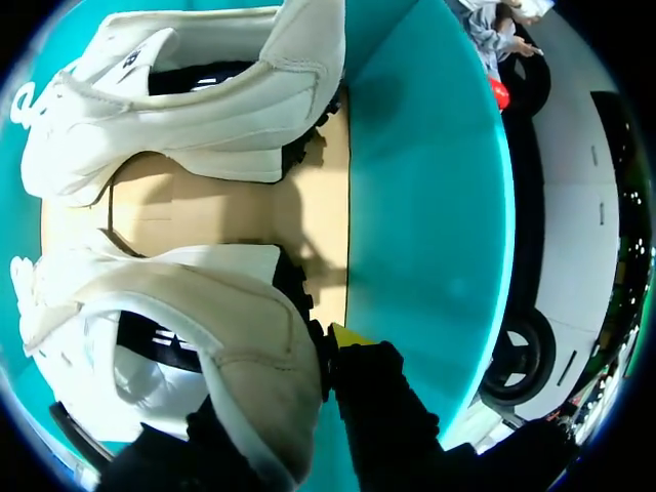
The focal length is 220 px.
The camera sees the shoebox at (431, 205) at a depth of 3.6 inches.
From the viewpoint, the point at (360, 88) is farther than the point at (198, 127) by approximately 2.8 inches.
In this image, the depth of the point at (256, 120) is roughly 3.3 inches.
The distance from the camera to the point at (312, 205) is 6.6 inches.
